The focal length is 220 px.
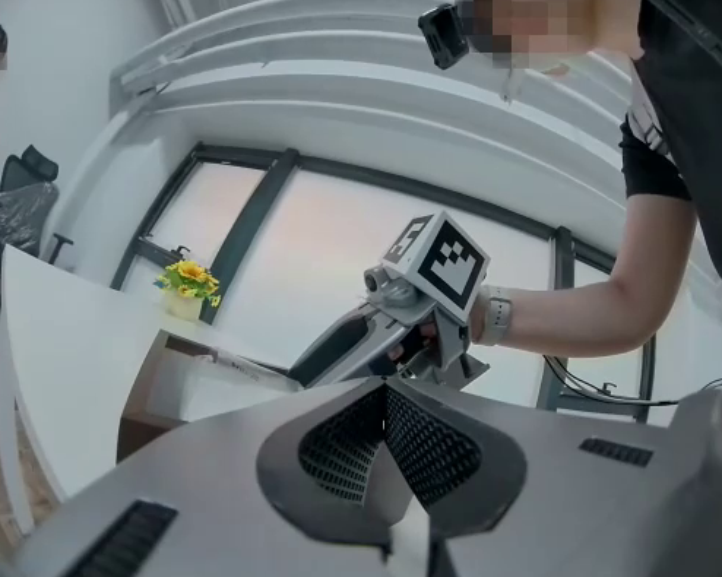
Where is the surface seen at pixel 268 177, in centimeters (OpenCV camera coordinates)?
(-55.9, -64.3, 117.1)

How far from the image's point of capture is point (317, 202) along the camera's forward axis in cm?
119.3

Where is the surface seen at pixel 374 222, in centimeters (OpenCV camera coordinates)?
(7.0, -34.6, 112.6)

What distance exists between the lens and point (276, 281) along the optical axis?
43.43 inches

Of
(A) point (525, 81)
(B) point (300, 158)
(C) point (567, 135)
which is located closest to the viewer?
(A) point (525, 81)

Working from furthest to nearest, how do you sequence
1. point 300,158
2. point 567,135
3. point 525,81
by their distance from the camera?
point 300,158 > point 567,135 > point 525,81

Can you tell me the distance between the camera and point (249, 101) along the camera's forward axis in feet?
3.46

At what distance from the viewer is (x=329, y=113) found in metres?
0.93

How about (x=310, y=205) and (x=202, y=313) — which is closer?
(x=202, y=313)

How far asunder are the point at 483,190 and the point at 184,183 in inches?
79.28

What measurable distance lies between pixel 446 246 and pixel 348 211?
3.542 feet

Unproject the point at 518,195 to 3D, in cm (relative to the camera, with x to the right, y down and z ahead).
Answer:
(80.0, -47.2, 90.6)

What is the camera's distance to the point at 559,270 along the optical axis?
0.89 meters

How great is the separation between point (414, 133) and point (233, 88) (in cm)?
127.9

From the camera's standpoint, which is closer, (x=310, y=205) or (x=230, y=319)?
(x=230, y=319)

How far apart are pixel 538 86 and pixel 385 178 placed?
0.87 meters

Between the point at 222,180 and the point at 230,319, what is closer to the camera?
the point at 230,319

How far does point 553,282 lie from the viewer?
3.003 ft

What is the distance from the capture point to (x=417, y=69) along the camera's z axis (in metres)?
0.67

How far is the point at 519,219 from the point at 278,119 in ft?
4.81

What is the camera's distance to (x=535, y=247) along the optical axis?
3.281 ft

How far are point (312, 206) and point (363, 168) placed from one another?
36.6 centimetres

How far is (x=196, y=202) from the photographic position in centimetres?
126.7
